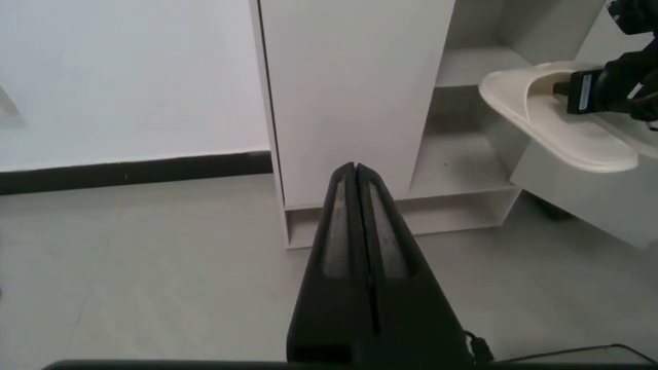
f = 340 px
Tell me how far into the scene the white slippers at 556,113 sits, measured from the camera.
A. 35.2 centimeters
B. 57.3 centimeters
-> A. 35.2 centimeters
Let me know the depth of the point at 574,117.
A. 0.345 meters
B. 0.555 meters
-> A. 0.345 meters
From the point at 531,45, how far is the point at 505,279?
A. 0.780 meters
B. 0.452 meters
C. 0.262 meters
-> B. 0.452 meters
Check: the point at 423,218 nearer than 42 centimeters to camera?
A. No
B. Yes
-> A. No
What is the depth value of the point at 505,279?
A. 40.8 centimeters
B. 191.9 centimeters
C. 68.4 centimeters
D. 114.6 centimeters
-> C. 68.4 centimeters
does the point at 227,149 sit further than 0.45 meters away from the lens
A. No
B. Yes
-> B. Yes
